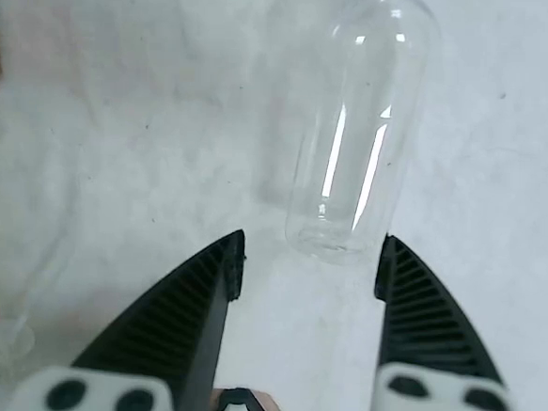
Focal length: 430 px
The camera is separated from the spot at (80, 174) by 19.3 centimeters.
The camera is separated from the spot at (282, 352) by 23.0 centimeters.
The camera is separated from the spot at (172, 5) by 16.8 centimeters.
